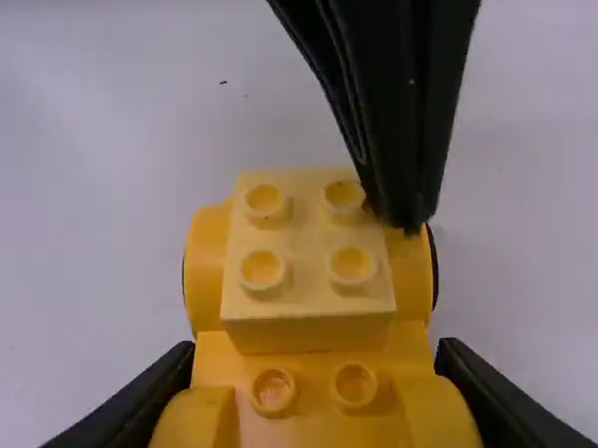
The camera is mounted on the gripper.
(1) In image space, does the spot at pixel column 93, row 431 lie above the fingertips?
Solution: no
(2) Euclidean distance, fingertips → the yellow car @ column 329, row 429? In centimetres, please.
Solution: 2.5 centimetres
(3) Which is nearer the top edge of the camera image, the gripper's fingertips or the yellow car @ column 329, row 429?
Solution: the gripper's fingertips
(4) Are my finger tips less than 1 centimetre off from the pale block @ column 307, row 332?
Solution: no
